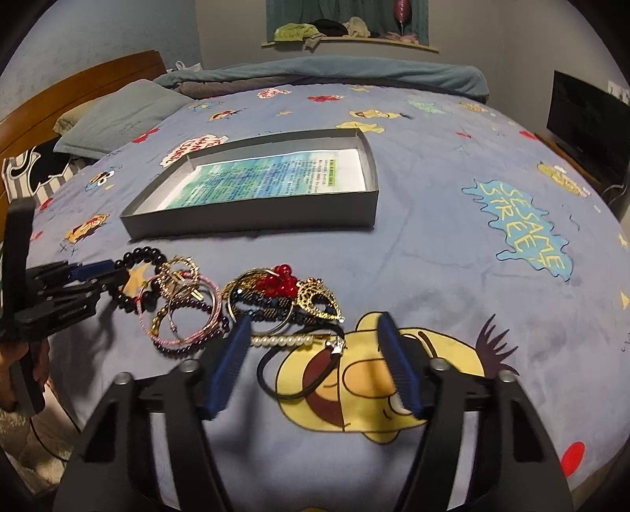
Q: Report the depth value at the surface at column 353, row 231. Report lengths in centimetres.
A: 20.7 cm.
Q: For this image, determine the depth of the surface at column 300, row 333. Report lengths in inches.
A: 6.2 in.
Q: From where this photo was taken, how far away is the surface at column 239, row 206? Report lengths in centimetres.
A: 20.2 cm.
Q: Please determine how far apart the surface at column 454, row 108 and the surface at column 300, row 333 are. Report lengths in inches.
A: 33.4 in.
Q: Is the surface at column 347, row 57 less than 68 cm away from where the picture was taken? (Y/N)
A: N.
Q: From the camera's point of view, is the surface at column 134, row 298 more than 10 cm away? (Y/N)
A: Y.
